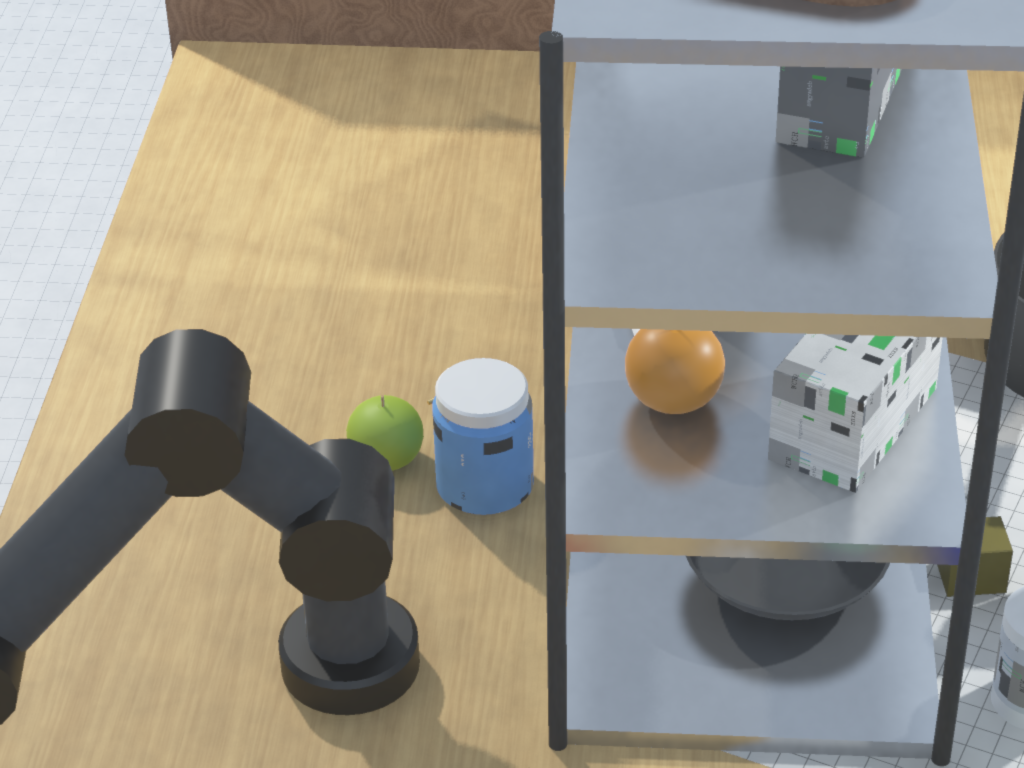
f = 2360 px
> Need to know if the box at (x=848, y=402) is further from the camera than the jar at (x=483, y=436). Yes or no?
no
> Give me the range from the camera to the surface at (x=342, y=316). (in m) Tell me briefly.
2.10 metres from the camera.
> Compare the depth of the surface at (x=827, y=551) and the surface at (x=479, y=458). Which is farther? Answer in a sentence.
The surface at (x=479, y=458) sits farther back.
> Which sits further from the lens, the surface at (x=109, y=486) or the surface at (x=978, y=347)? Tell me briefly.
The surface at (x=978, y=347), I'd say.
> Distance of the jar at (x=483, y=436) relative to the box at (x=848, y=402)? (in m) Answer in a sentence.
I get 0.37 metres.
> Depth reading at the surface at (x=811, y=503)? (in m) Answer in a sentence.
Its depth is about 1.59 metres.
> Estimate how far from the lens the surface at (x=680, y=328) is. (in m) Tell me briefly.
Roughly 1.46 metres from the viewpoint.
